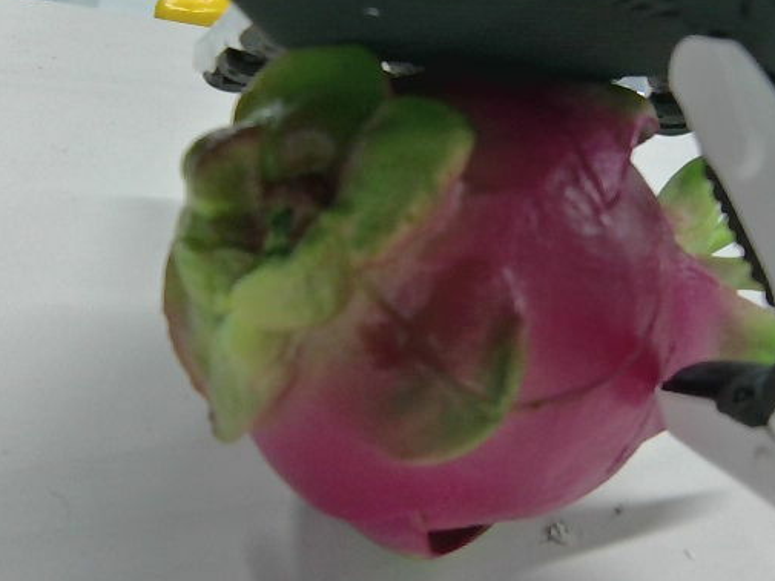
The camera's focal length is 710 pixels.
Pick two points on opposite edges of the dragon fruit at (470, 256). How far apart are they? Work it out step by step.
True span ≈ 9.2 cm
Edge pixels: (199, 390), (639, 174)
Span in pixels = √((639 − 199)² + (390 − 174)²) = 490 px
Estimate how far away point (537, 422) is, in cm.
12.2
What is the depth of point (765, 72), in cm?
7.7
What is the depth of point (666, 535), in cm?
19.5
